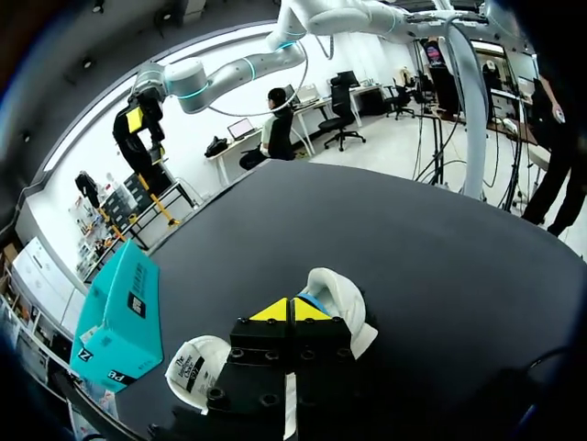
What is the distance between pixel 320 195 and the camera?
505mm

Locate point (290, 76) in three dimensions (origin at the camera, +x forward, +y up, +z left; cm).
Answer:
(286.6, 279.8, 2.5)

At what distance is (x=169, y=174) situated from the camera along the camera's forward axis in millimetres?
2201

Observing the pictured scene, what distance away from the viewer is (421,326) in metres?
0.182

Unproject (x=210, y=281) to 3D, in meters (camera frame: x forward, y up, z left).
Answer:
(0.412, -0.131, 0.190)

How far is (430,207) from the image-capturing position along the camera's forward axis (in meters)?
0.317

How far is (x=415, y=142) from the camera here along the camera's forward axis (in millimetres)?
2069

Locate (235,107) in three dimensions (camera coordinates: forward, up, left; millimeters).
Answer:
(2630, 1920, 915)

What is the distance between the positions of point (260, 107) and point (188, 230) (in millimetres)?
2953

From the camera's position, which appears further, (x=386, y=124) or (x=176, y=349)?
(x=386, y=124)

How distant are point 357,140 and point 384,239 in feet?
9.858

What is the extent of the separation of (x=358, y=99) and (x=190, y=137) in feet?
12.237

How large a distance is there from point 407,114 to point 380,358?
463.8cm

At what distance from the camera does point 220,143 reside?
239.9 cm

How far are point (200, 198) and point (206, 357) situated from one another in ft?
10.223

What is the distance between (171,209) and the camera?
8.746ft

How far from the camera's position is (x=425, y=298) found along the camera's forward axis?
8.18 inches

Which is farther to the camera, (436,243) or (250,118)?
(250,118)

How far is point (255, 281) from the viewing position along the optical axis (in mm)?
362

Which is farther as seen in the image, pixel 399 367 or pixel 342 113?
pixel 342 113

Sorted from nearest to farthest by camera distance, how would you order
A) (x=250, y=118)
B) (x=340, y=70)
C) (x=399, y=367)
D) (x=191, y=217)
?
(x=399, y=367) → (x=191, y=217) → (x=250, y=118) → (x=340, y=70)

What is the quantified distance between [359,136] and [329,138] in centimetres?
80.6

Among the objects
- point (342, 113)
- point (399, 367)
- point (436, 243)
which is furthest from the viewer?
point (342, 113)
